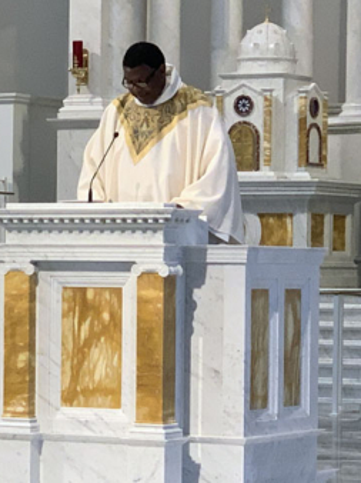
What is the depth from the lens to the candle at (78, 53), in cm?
1582.0
